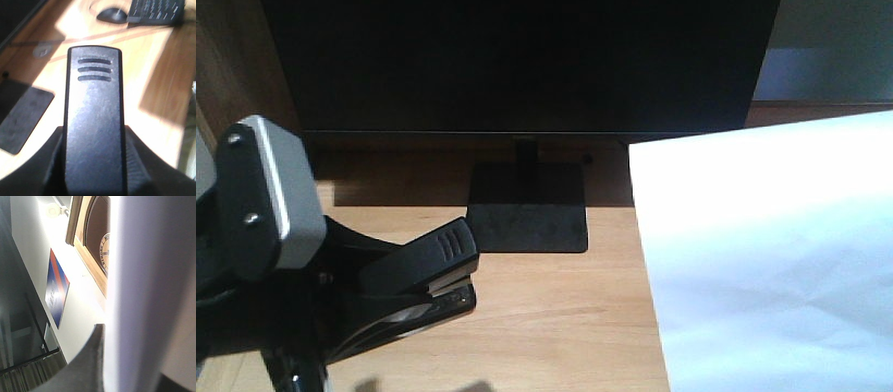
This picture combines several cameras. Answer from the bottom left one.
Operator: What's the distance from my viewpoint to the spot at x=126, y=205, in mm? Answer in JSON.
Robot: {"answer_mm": 69}
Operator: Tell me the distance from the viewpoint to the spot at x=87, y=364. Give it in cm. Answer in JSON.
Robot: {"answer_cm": 7.5}
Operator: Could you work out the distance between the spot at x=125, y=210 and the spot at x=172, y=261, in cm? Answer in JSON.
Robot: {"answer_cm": 2.7}
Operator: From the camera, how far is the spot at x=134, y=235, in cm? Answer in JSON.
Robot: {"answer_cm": 7.1}
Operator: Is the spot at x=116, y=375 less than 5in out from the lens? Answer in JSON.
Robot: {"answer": true}
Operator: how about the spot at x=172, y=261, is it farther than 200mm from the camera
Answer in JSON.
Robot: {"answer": false}
